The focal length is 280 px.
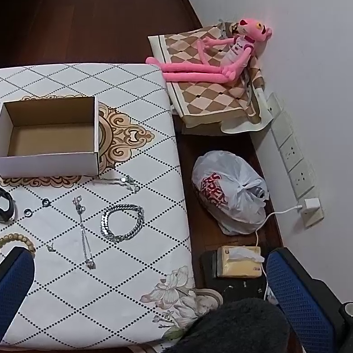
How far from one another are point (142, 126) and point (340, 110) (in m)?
0.480

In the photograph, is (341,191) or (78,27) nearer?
(341,191)

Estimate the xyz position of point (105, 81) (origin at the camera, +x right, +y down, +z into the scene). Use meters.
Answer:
(-0.152, -0.207, 0.569)

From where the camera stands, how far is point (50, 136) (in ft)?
1.558

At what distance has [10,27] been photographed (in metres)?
1.283

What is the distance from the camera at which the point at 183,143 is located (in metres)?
1.049

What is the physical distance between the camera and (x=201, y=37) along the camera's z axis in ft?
3.346

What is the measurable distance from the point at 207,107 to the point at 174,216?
0.543 m

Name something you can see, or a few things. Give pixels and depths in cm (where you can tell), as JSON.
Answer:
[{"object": "open empty cardboard box", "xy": [48, 139], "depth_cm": 47.2}, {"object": "thin silver chain", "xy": [84, 238]}, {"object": "wooden bead bracelet", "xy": [11, 249]}, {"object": "pink plush toy", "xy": [240, 60], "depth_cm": 84.9}, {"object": "tissue box", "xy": [238, 263], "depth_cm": 79.5}, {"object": "plastic bag", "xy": [229, 193], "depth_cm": 79.7}]

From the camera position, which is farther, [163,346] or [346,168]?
[346,168]

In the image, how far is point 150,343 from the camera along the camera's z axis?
362mm

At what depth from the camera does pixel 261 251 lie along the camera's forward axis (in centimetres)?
89.2

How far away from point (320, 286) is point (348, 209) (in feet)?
2.067

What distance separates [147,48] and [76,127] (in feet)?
3.417

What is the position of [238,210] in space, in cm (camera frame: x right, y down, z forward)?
(18.6, 10.1, 81.7)

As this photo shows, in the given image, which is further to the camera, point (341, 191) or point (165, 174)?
point (341, 191)

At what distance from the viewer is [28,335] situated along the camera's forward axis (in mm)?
314

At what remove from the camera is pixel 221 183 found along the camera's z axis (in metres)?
0.803
